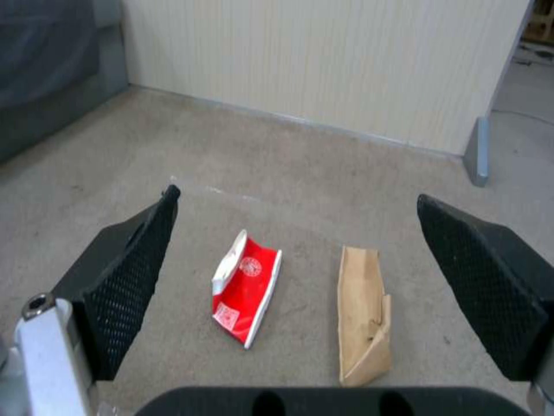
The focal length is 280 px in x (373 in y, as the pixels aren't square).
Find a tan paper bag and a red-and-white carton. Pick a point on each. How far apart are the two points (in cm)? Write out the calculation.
Tan paper bag: at (360, 315), depth ≈ 43.9 cm
Red-and-white carton: at (248, 290), depth ≈ 47.9 cm
Offset in the image plane ≈ 18.0 cm
Depth offset = 47.9 − 43.9 = 4.0 cm
Distance = √(offset in the image plane² + depth offset²) = √(18.0² + 4.0²) = 18.4 cm
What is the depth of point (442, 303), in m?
0.524
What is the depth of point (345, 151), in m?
0.901
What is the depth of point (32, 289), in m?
0.464
